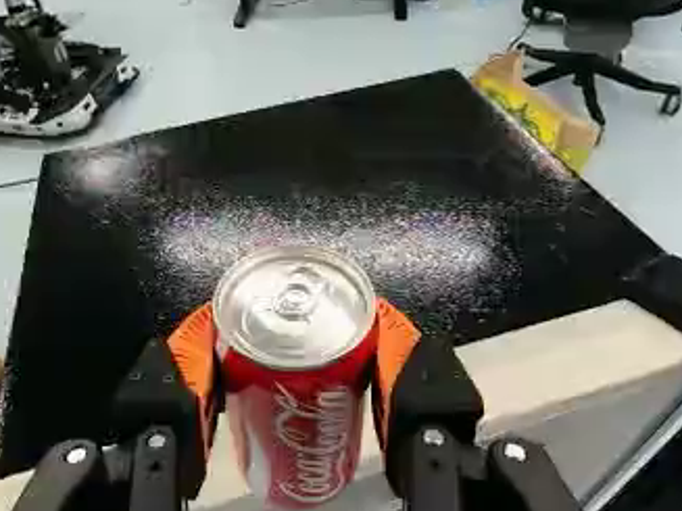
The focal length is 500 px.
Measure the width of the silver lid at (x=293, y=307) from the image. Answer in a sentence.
Side to side, the width of the silver lid at (x=293, y=307) is about 5.5cm.
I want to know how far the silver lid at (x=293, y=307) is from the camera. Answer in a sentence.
The distance from the camera to the silver lid at (x=293, y=307) is 17.0cm.
